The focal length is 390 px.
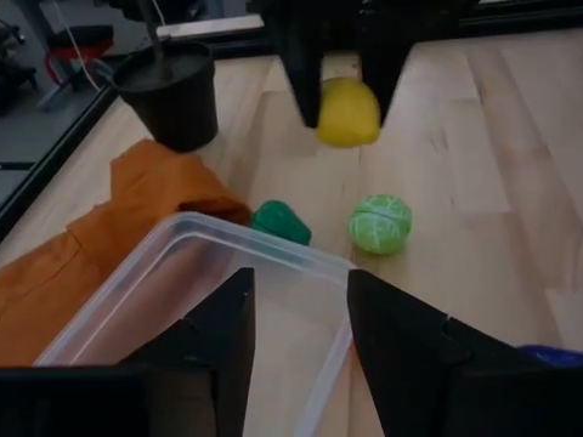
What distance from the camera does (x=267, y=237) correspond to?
0.911 ft

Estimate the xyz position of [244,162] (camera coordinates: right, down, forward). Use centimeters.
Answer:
(-5.5, -6.6, 45.7)

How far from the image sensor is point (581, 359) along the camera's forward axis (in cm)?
24.1

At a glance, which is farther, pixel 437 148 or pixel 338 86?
pixel 437 148

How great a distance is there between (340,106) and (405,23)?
0.188ft

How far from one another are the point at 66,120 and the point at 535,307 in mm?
2716

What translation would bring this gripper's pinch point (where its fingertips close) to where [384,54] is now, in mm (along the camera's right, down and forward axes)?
(51, -117, 126)

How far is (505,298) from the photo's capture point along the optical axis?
0.30 meters

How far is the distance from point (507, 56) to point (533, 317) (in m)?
0.40

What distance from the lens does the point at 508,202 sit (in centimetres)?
36.7

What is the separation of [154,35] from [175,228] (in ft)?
0.79

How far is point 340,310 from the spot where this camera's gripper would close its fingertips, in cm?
21.0

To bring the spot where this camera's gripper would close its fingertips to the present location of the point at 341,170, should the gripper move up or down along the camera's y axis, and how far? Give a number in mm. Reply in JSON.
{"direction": "up", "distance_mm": 71}

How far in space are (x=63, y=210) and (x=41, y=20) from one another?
2.63 metres

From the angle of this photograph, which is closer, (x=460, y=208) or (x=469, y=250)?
(x=469, y=250)

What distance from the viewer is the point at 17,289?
0.34m

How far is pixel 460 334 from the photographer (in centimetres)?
7.0

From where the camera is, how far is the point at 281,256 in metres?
0.28

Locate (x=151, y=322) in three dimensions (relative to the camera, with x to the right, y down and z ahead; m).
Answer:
(-0.108, 0.080, 0.296)

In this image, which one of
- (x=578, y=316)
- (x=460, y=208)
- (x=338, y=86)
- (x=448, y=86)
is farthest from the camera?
(x=448, y=86)

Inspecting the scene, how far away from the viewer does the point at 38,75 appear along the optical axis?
2.83 m

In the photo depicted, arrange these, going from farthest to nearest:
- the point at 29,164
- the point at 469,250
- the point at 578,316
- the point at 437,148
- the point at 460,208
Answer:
1. the point at 29,164
2. the point at 437,148
3. the point at 460,208
4. the point at 469,250
5. the point at 578,316

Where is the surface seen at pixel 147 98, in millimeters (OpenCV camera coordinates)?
(-156, -129, 415)

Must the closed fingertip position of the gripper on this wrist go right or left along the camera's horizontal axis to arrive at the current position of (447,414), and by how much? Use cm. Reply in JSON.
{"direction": "right", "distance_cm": 2.1}

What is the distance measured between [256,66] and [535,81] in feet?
1.25

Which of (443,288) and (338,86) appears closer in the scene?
(338,86)

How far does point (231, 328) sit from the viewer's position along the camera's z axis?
0.07 m
